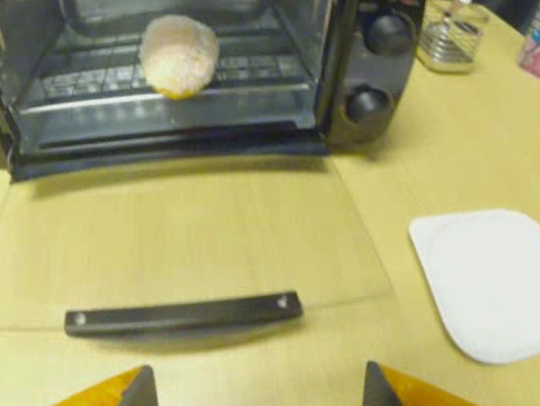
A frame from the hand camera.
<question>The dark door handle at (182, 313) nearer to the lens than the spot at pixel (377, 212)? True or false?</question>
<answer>True</answer>
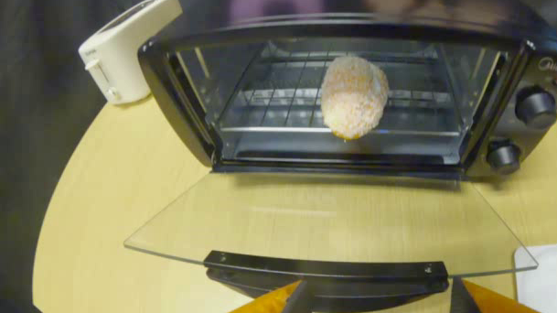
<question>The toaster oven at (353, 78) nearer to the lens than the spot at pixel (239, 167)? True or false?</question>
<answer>True</answer>
